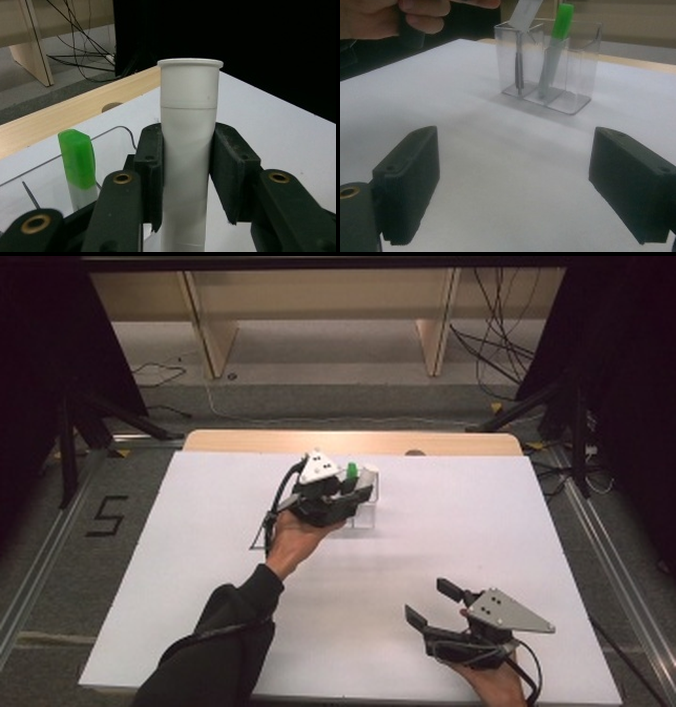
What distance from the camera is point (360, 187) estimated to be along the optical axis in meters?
0.062

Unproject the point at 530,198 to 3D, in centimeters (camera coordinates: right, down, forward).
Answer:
(2.0, 6.4, 21.0)

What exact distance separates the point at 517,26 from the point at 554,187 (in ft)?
0.499

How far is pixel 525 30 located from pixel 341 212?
206 millimetres

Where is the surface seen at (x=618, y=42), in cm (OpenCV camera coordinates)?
(72.2, -55.7, 159.9)

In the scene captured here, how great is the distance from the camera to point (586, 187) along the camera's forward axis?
0.216 meters

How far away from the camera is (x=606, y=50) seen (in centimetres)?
166.6

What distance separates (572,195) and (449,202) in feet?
0.357

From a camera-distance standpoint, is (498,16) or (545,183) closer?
(545,183)

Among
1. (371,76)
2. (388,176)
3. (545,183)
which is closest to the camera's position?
(388,176)

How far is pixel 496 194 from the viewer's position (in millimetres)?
215

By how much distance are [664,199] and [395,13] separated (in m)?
0.235

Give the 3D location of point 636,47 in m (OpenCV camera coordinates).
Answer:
(0.820, -0.506, 1.559)

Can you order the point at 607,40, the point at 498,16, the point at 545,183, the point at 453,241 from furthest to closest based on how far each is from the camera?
1. the point at 607,40
2. the point at 498,16
3. the point at 545,183
4. the point at 453,241

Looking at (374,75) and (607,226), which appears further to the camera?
(374,75)

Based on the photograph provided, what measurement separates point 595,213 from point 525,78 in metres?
0.197

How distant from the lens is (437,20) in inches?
8.56

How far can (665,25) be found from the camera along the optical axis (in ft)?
4.651

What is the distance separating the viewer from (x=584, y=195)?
20.9 cm

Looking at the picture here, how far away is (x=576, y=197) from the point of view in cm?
20.8

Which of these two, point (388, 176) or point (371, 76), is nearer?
point (388, 176)

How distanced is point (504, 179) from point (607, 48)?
1686 mm

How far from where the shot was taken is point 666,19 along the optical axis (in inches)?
55.09
